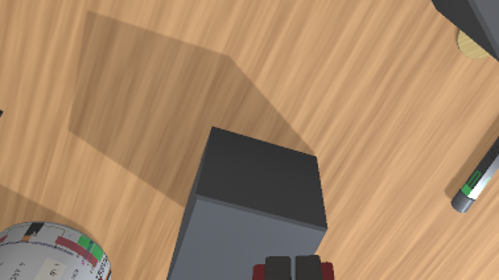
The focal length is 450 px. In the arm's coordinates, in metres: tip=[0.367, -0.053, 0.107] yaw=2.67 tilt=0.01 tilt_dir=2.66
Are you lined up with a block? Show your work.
Block: at (244, 217)
Where the gripper would land: (284, 95)
Offset right in the image ≈ -0.017 m
Offset up in the image ≈ -0.026 m
Image right, in the arm's axes = (cos(yaw), sin(yaw)) = (cos(2.67), sin(2.67)) = (-0.891, 0.454)
Image up, in the arm's axes = (-sin(yaw), cos(yaw)) = (-0.454, -0.891)
Move = offset right × image right + offset up × image up = -0.017 × (-0.891, 0.454) + (-0.026) × (-0.454, -0.891) = (0.027, 0.015) m
Goal = tip + move = (0.367, -0.053) + (0.027, 0.015) = (0.394, -0.038) m
Length of the move = √(0.027² + 0.015²) = 0.031 m
Lined up (within 0.02 m)? 0.031 ≥ 0.02, so no
